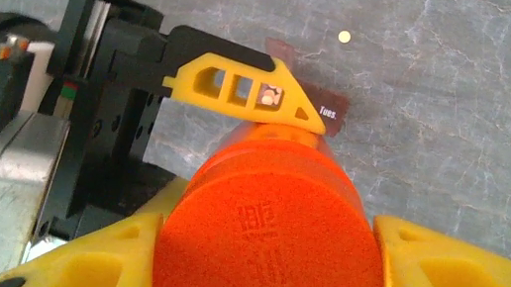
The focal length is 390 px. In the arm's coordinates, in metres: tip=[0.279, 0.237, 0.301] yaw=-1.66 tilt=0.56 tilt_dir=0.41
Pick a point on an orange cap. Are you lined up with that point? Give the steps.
Orange cap: pixel (266, 246)
Where the gripper would land: (275, 236)
Gap right in the picture ~ 0.004 m
Gap up in the picture ~ 0.004 m
Picture right, in the arm's axes = (cos(yaw), sin(yaw)) = (cos(-1.66), sin(-1.66)) = (-0.089, -0.996)
Picture up, in the arm's axes = (-sin(yaw), cos(yaw)) = (0.996, -0.089)
Move = gap right * picture right + gap up * picture up = 0.004 * (-0.089, -0.996) + 0.004 * (0.996, -0.089) = (0.004, -0.004) m
New position = tip + move = (0.279, 0.237) + (0.004, -0.004) = (0.283, 0.233) m
Length of the move = sqrt(0.004**2 + (-0.004)**2) = 0.006 m
Lined up (within 0.02 m)? 0.006 < 0.02, so yes
